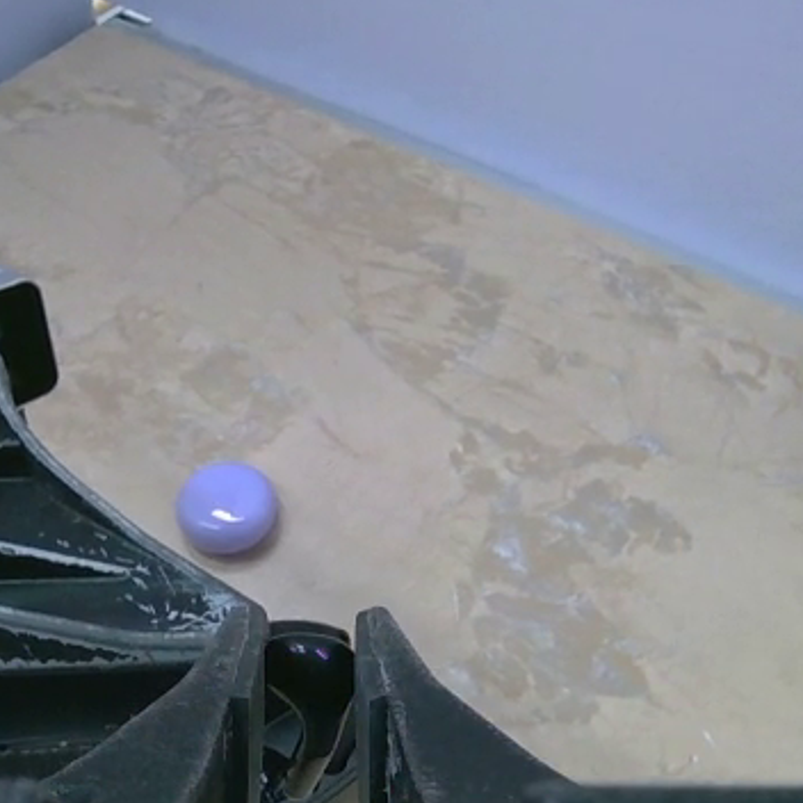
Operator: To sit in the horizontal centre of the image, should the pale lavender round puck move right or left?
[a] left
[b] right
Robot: [b] right
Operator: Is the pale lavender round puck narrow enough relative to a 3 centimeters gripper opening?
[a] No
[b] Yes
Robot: [a] No
